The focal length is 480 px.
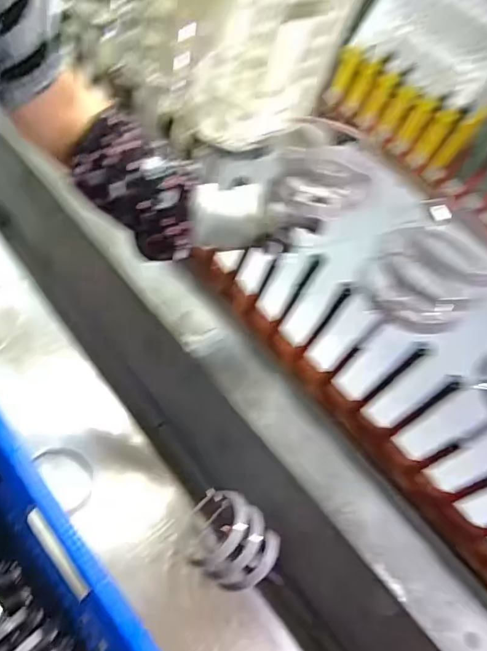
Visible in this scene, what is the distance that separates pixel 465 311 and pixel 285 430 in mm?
235

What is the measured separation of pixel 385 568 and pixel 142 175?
1.743 feet

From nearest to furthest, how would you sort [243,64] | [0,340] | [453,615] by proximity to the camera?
[453,615], [0,340], [243,64]

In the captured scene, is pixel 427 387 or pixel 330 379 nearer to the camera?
pixel 427 387

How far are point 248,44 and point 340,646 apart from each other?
97.2 cm

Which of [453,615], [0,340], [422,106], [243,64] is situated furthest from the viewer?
[422,106]

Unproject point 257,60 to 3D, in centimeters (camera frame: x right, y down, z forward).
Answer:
(0.7, -45.0, 96.4)

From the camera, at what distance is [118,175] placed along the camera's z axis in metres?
0.554

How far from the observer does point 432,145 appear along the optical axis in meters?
1.209

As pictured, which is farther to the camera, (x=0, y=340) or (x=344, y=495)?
(x=0, y=340)

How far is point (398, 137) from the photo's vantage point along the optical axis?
48.54 inches

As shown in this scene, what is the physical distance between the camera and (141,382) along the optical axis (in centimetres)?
80.6

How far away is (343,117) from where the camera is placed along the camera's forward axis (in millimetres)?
1325

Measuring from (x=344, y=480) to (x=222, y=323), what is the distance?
27.7cm

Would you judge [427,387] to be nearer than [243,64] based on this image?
Yes

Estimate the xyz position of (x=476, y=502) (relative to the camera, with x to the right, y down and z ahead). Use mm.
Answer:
(272, 220, 612)

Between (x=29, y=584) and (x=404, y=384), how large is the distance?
0.595 meters

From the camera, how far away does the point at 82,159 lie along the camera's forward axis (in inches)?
21.45

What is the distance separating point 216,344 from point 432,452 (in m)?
0.306

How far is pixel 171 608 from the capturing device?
0.618 meters

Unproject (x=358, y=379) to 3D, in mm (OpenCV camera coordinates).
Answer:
(140, 78, 653)

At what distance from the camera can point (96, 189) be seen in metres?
0.572

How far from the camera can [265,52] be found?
0.959 meters
